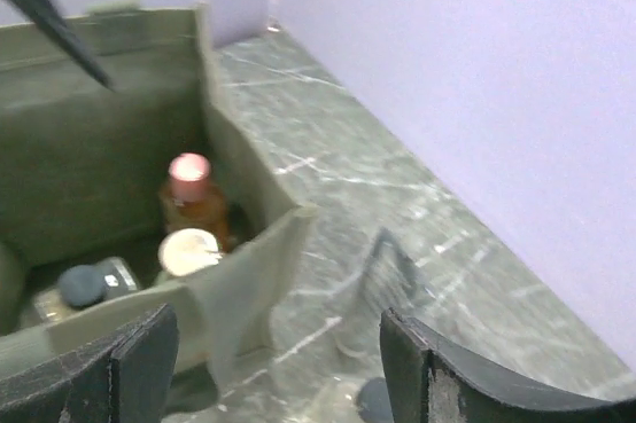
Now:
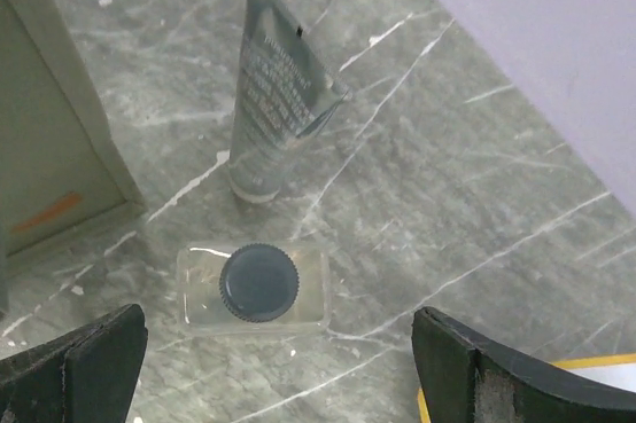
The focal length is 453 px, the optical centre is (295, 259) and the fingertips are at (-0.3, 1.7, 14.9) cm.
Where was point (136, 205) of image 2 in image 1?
[269, 350]
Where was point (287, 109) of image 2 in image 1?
[394, 299]
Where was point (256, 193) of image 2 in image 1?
[355, 349]
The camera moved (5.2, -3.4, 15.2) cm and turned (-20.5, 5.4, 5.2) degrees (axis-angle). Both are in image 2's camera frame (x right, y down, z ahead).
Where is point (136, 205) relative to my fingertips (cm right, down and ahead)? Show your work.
Same point in image 1: (269, 350)
Lens distortion: small
Without the rotation = (269, 350) rotated by (20.5, -5.4, -5.2) degrees = (227, 190)
Shift in x = 227 − 136 = 91 px
Pixels from centre = 227 − 295 = -68 px
Depth = (focal length × move right − pixels from centre × move ahead) / shift = (453 × 5.2 − (-68) × 15.2) / 91 = (2355.6 − (-1033.6)) / 91 = 3389.2 / 91 = 37.2 cm
Right of the camera = (x − centre x) × depth / focal length = (136 − 295) × 37.2 / 453 = -13.1 cm
Down from the camera = (y − centre y) × depth / focal length = (205 − 259) × 37.2 / 453 = -4.4 cm
From the fingertips = (right, down, depth) − fingertips = (-13.1, -4.4, 37.2) − (-0.3, 1.7, 14.9) = (-12.8, -6.1, 22.3) cm
Between the fingers? no
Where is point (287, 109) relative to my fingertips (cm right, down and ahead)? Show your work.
Same point in image 1: (394, 299)
Lens distortion: small
Without the rotation = (394, 299) rotated by (20.5, -5.4, -5.2) degrees = (348, 127)
Shift in x = 348 − 287 = 61 px
Pixels from centre = 348 − 295 = 53 px
Depth = (focal length × move right − pixels from centre × move ahead) / shift = (453 × 5.2 − 53 × 15.2) / 61 = (2355.6 − 805.6) / 61 = 1550 / 61 = 25.4 cm
Right of the camera = (x − centre x) × depth / focal length = (287 − 295) × 25.4 / 453 = -0.4 cm
Down from the camera = (y − centre y) × depth / focal length = (109 − 259) × 25.4 / 453 = -8.4 cm
From the fingertips = (right, down, depth) − fingertips = (-0.4, -8.4, 25.4) − (-0.3, 1.7, 14.9) = (-0.1, -10.1, 10.5) cm
Between the fingers? no
